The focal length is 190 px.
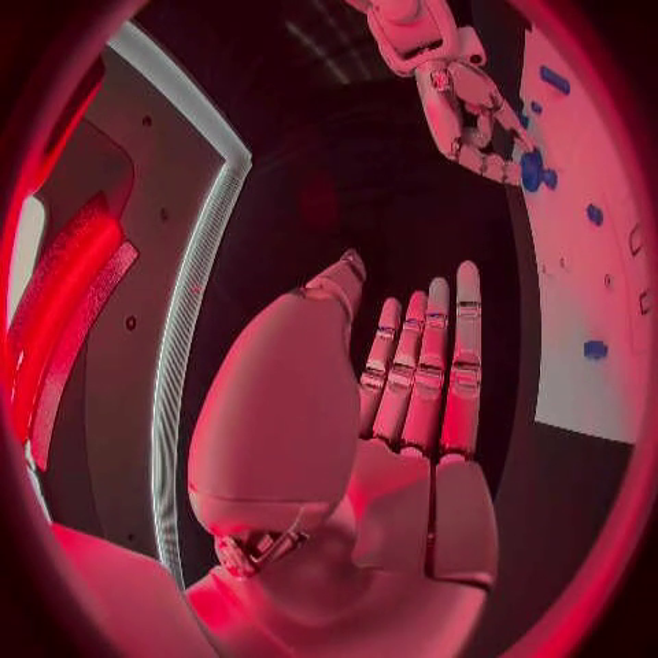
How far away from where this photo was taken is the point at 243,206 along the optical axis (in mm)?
1264

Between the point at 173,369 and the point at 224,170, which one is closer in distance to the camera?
the point at 173,369

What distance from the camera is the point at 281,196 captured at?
105.1 centimetres

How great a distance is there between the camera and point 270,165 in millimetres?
1266

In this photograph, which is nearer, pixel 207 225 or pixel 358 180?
pixel 358 180

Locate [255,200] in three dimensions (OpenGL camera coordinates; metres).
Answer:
(-0.562, 0.758, -1.191)

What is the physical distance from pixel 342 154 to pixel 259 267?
720 millimetres

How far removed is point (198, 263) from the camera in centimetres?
116.6

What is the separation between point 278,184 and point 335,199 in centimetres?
54.3

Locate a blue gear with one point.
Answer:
[529, 167]

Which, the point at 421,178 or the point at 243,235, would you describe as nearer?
the point at 421,178

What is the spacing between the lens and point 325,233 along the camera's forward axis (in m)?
0.811

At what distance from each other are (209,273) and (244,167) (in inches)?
39.10

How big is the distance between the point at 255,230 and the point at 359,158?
0.719 m

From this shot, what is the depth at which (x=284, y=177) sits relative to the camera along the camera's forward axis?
110.6 cm

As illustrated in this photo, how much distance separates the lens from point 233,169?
141.0 cm

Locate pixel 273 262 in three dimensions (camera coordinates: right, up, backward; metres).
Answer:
(-0.299, 0.273, -0.911)

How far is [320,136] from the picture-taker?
1.069 metres
